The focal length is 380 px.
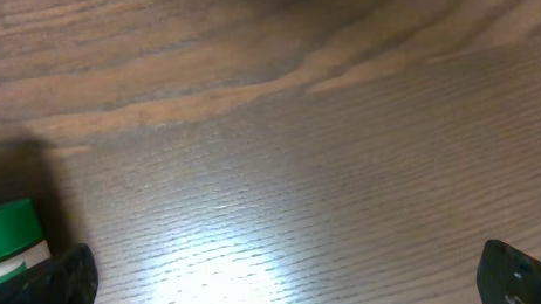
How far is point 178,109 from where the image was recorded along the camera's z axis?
0.235 m

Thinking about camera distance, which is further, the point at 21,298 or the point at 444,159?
the point at 444,159

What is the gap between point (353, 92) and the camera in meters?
0.233

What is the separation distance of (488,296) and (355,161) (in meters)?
0.151

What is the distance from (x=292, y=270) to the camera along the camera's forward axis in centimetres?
24.8

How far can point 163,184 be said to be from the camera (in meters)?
0.241

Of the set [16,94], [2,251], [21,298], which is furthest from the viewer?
[16,94]

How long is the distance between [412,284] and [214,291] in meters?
0.129

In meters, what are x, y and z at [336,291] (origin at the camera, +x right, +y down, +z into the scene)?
(0.043, 0.091, 0.249)

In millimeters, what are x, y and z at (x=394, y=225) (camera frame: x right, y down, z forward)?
(80, 47, 244)

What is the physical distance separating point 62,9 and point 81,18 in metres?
0.012

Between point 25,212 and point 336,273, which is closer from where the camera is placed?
point 25,212

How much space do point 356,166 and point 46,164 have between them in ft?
0.635

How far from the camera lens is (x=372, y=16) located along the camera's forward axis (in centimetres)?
22.8

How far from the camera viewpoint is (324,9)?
22.7 cm

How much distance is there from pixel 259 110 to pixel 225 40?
4.7cm

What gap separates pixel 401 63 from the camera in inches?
9.09

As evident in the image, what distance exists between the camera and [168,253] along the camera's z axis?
0.246 metres

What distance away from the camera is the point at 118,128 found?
23.6 centimetres

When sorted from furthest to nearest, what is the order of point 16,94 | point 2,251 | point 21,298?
point 16,94 > point 2,251 > point 21,298

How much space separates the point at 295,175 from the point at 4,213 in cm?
16.1

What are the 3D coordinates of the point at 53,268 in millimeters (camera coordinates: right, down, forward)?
(-46, 25, 82)

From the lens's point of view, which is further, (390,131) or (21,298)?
(390,131)
